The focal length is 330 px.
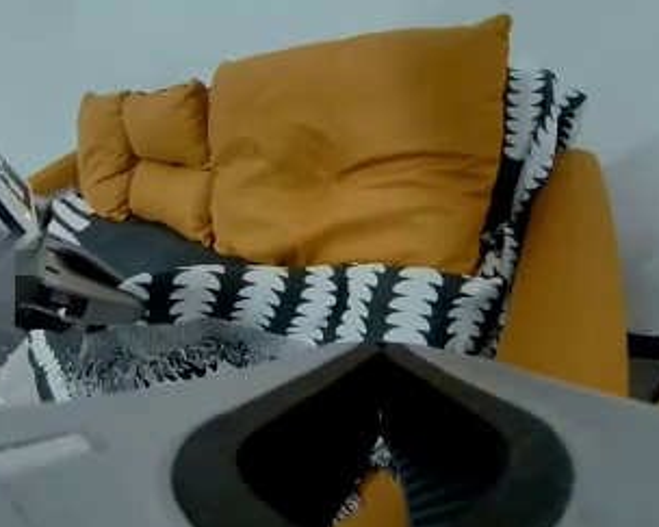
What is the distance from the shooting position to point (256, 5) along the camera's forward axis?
49.6 centimetres

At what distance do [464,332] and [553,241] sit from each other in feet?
0.435

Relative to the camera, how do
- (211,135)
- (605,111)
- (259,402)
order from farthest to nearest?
1. (211,135)
2. (605,111)
3. (259,402)

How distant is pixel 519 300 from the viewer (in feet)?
0.893

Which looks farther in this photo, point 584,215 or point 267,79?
point 267,79

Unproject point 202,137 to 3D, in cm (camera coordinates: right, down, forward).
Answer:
(-26.3, -24.1, 62.1)

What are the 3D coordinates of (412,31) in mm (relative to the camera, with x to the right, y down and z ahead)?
(91, -266, 307)

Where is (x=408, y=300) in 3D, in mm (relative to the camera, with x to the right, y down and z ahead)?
(81, 40, 339)

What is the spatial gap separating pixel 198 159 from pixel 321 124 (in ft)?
1.248

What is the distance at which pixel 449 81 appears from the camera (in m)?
0.289

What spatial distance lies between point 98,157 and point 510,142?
1077mm

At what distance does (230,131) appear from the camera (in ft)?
1.656

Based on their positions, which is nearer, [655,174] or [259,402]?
[259,402]

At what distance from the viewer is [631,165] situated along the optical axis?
0.351 metres

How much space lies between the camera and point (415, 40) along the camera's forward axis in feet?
0.990

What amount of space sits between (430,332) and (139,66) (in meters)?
1.054

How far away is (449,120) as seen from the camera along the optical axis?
0.992ft

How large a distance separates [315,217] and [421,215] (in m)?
0.152

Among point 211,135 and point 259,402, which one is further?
point 211,135

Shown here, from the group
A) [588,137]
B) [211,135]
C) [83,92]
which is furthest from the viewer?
[83,92]

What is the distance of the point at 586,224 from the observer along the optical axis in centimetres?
27.7

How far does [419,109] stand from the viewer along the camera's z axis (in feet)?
1.025

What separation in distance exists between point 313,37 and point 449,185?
38.5cm
